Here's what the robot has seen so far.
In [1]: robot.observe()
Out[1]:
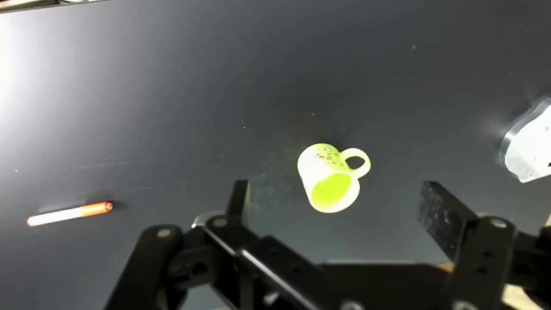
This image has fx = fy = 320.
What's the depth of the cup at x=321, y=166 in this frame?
about 20.5 inches

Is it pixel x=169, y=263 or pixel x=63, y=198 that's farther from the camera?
pixel x=63, y=198

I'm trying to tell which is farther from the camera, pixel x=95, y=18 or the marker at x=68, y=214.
the marker at x=68, y=214

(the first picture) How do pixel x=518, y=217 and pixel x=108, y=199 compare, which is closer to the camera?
pixel x=108, y=199

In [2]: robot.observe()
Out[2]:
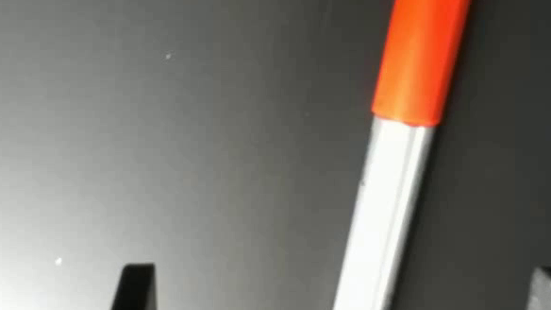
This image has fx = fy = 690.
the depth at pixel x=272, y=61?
about 8.0 inches

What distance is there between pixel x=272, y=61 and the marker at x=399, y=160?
about 1.8 inches

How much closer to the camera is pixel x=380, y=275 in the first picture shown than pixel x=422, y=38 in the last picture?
3.7 inches

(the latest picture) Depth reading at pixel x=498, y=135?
about 8.3 inches

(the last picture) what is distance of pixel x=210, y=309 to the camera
about 8.9 inches

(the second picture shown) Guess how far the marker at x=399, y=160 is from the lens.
about 7.8 inches

